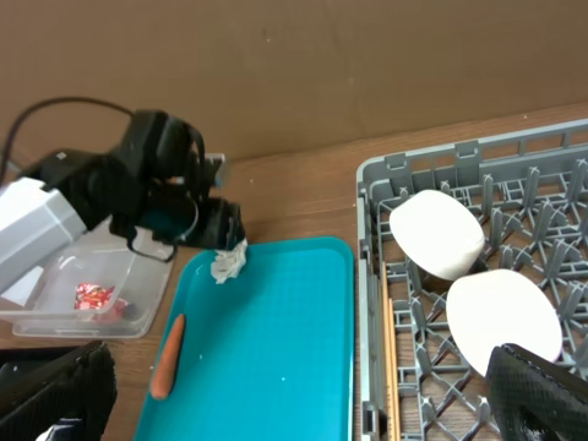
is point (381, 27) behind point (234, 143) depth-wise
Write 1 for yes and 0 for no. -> 0
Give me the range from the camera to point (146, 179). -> 0.419 metres
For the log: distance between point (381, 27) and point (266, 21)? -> 0.169 metres
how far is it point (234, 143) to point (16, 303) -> 0.511 metres
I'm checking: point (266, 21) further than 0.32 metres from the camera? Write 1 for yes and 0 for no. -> 1
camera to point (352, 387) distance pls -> 0.486 metres
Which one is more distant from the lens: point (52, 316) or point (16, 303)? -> Point (16, 303)
